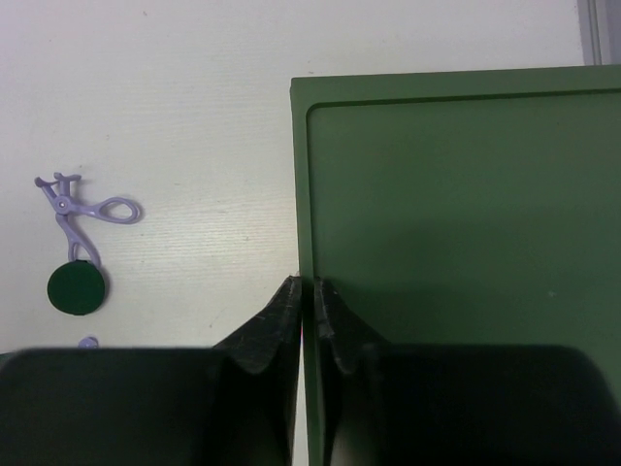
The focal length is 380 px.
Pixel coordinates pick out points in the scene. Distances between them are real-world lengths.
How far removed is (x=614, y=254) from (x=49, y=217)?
1.426 feet

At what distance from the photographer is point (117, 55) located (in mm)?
376

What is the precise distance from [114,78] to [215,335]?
0.271m

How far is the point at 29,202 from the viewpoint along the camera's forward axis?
0.368 meters

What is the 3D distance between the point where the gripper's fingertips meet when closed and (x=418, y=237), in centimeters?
5.3

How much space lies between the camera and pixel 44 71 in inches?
14.78

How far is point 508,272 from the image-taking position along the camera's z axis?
0.163 metres

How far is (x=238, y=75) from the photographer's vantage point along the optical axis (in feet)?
1.231

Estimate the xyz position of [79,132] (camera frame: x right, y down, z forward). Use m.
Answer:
(-0.224, -0.097, 0.372)

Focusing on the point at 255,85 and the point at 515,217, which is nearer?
the point at 515,217

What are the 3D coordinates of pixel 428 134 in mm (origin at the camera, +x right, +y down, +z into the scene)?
(52, -41, 162)

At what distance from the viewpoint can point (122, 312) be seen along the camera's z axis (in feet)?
1.191

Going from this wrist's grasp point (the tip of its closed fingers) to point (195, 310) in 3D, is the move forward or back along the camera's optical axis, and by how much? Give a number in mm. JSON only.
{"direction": "forward", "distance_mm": 214}

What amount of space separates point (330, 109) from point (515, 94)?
77mm

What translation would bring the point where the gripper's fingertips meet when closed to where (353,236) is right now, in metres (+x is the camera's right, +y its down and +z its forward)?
(0.020, -0.019, 0.014)

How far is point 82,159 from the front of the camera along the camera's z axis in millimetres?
371

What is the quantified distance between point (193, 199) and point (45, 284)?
165 mm

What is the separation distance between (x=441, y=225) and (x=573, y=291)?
0.065m

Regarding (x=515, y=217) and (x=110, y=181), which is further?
(x=110, y=181)

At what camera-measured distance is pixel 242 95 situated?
374 mm

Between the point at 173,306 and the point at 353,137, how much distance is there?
0.273m

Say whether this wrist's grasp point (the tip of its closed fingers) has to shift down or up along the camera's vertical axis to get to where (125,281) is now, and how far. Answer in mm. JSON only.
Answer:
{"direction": "down", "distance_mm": 27}

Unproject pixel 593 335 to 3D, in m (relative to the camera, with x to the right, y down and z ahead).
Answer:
(0.124, 0.045, 0.164)

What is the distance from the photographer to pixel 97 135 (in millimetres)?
372

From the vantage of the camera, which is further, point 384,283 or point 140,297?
point 140,297
